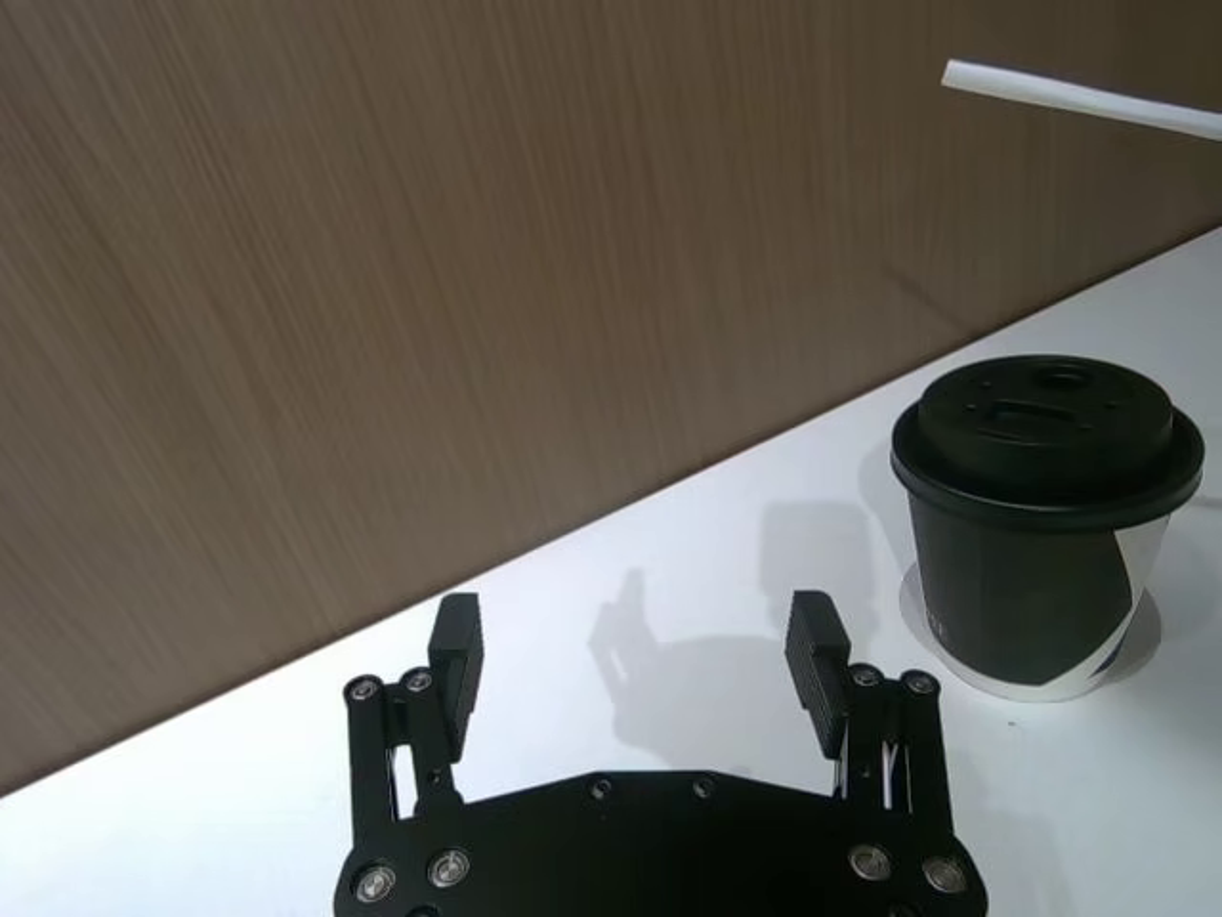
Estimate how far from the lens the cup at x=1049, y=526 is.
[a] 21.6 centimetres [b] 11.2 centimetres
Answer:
[a]
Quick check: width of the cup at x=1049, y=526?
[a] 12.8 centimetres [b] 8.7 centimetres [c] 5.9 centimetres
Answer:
[b]
